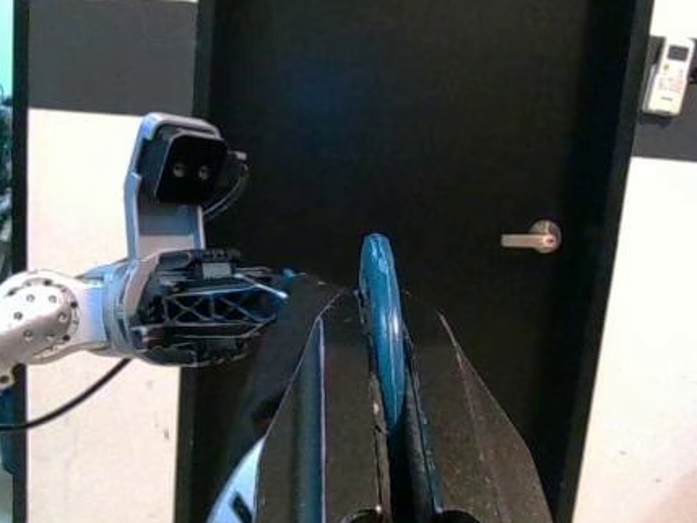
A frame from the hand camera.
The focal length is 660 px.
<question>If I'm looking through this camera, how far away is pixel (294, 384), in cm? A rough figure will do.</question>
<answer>about 8 cm</answer>
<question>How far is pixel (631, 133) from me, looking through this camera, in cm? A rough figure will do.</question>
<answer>about 111 cm</answer>
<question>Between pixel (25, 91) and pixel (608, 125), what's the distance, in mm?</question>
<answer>about 1018 mm</answer>
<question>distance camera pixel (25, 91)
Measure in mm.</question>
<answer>about 1112 mm</answer>
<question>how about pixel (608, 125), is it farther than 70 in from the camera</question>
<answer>no</answer>
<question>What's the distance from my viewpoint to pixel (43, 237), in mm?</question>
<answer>about 1179 mm</answer>
